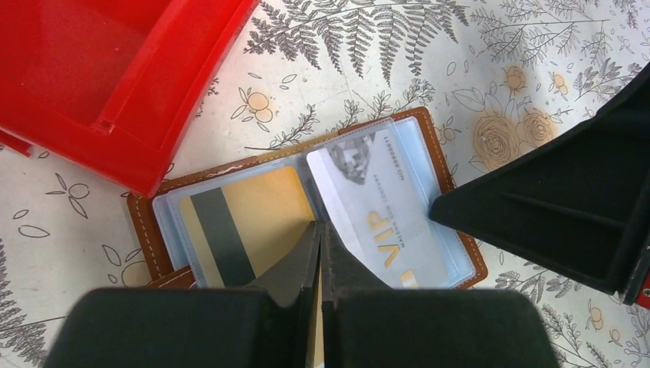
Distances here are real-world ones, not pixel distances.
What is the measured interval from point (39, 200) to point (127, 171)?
0.179ft

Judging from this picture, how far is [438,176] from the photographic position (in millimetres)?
186

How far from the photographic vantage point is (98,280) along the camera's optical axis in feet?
0.423

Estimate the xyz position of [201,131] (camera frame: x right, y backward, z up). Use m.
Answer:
(-0.058, -0.153, 0.026)

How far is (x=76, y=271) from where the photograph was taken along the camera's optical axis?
127 mm

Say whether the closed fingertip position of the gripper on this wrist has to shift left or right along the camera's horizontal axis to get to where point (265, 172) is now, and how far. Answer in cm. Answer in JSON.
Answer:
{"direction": "left", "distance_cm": 2.5}

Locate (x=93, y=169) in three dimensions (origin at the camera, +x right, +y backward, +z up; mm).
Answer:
(-69, -97, 5)

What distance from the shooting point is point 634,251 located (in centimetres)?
10.7

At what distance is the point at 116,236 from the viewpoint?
0.134m

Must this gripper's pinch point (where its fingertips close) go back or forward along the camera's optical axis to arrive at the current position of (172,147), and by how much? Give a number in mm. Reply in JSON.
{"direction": "back", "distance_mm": 30}

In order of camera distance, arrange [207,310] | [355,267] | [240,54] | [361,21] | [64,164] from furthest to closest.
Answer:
[361,21] → [240,54] → [64,164] → [355,267] → [207,310]

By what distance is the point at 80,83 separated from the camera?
13.9cm

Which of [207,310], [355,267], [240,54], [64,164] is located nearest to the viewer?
[207,310]

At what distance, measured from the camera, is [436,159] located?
7.43 inches

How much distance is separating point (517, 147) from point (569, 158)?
90mm

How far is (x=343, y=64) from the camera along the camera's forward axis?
7.30 inches

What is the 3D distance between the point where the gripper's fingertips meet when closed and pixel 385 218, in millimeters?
33

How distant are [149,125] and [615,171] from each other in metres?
0.169

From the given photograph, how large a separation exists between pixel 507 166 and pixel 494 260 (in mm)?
71

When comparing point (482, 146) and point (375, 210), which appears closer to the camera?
point (375, 210)

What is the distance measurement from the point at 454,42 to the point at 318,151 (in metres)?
0.137

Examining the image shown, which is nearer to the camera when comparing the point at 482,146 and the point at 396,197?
the point at 396,197

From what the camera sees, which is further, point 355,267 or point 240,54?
point 240,54

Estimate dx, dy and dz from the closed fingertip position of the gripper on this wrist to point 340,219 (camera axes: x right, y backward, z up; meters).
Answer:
(0.008, 0.000, 0.004)

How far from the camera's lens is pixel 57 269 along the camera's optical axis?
0.411ft

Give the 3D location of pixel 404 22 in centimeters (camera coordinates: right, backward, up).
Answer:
(4.9, -20.7, 10.4)

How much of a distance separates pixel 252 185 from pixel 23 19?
4.59 inches
